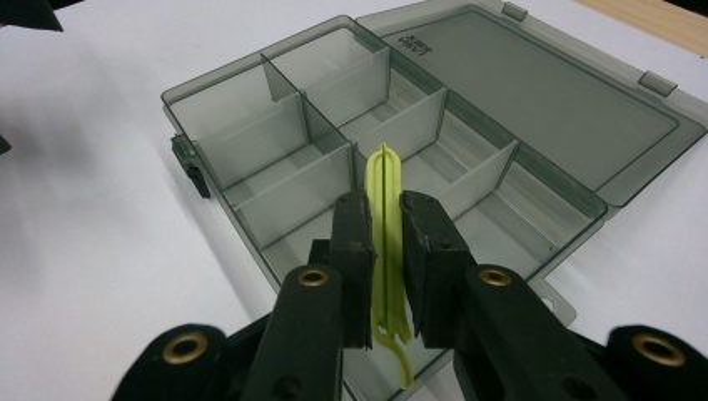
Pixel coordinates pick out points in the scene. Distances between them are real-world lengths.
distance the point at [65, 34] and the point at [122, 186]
20.4cm.
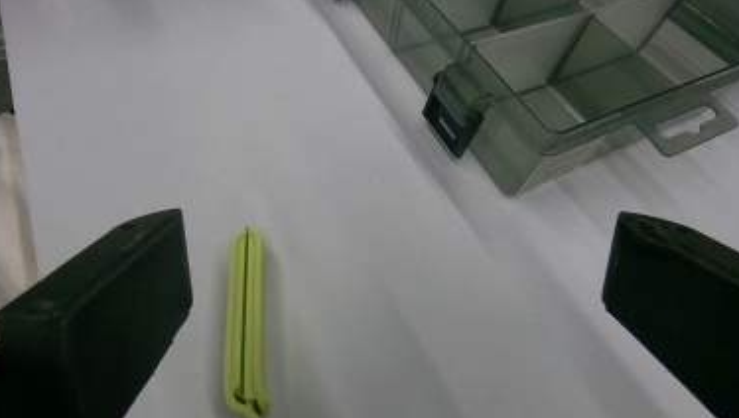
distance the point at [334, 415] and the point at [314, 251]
5.4cm.
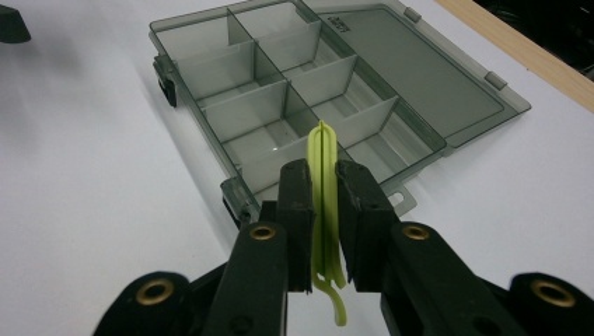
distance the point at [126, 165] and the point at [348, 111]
17.3cm.
